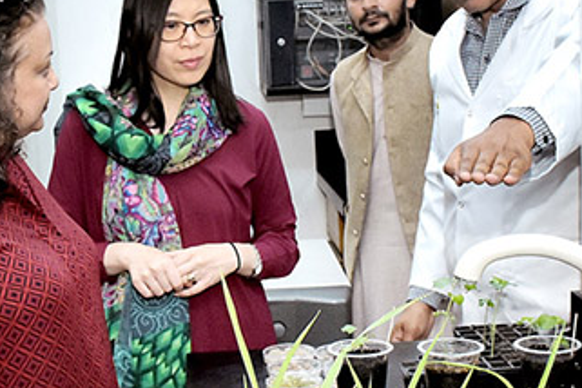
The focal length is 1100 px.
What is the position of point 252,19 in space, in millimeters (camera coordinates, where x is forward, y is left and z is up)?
(4320, 152, 686)

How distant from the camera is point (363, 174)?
3521 millimetres

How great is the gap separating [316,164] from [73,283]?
279cm

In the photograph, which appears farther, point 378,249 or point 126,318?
point 378,249

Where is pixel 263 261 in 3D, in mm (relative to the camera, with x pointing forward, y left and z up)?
(2199, 56, -137)

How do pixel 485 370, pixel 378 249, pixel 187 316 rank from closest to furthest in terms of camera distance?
pixel 485 370, pixel 187 316, pixel 378 249

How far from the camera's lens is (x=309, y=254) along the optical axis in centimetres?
419

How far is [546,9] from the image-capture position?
2.33 metres

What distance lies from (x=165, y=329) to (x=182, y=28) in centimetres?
60

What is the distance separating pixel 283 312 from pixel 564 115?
5.81 feet

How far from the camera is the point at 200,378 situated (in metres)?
1.80

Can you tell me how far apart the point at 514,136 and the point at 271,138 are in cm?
66

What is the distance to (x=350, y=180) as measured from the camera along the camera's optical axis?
11.7ft

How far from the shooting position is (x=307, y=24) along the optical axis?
160 inches

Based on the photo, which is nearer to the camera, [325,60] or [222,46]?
[222,46]

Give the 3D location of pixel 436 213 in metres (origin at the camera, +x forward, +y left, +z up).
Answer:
(2.47, -0.32, -0.04)

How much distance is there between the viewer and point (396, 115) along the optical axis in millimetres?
3453

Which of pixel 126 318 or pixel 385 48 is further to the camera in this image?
pixel 385 48

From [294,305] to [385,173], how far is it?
53cm

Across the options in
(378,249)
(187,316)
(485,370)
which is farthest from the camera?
(378,249)

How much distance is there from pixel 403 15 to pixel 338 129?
1.40 ft

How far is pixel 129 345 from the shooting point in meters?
2.06

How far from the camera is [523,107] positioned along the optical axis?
191 cm
